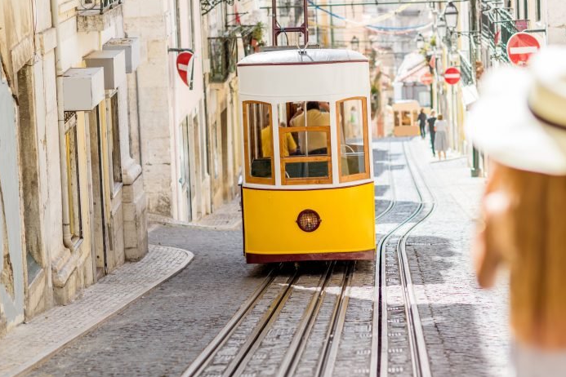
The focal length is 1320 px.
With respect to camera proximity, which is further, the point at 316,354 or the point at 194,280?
the point at 194,280

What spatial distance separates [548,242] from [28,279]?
31.0 ft

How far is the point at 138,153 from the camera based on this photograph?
21.1 meters

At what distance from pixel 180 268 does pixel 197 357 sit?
21.8ft

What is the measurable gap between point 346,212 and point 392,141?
4328 centimetres

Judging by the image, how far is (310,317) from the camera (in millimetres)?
12383

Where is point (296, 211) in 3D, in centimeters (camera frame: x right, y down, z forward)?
(15, 27, 1505)

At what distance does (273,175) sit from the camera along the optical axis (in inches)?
594

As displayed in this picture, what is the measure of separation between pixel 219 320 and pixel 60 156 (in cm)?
306

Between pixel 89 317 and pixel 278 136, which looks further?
pixel 278 136

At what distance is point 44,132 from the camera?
13362 millimetres

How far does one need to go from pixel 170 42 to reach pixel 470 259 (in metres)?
9.56

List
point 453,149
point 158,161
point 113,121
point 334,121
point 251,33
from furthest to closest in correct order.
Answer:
1. point 453,149
2. point 251,33
3. point 158,161
4. point 113,121
5. point 334,121

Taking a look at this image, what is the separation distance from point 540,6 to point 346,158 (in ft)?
41.4

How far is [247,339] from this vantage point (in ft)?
36.3

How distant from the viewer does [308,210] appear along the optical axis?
1503cm

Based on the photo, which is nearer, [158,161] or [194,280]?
[194,280]

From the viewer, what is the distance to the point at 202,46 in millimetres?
30145

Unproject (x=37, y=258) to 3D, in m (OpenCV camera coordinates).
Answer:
(-2.42, 0.69, 13.12)

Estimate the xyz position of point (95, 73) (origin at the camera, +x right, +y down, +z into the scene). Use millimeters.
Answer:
(-2075, -1283, 14671)

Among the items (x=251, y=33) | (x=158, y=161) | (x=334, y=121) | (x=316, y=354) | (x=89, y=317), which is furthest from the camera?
(x=251, y=33)

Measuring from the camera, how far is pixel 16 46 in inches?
482

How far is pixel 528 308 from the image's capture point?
3605mm
